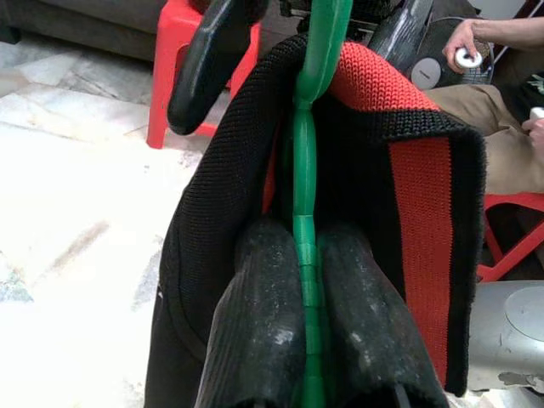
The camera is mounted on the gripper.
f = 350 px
Estimate the distance between the camera and the surface at (346,264). Tell me briefly. Answer: Around 0.068 metres.
Quick one: the surface at (178,102) or the surface at (130,158), which is farther out from the camera? Answer in a sentence. Answer: The surface at (130,158) lies farther out.
Estimate depth: the surface at (407,120). Tell me briefly. Answer: 0.069 metres or so.
